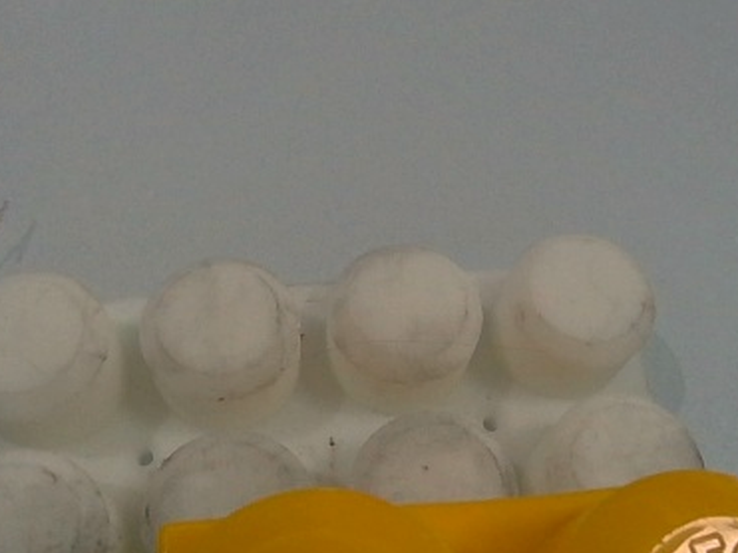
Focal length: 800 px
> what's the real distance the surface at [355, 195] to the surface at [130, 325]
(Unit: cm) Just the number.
5.9
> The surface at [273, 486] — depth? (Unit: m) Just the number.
0.114
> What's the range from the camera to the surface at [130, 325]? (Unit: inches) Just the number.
5.5
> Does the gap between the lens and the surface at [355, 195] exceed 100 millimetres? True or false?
true
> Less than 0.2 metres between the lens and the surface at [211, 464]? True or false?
true
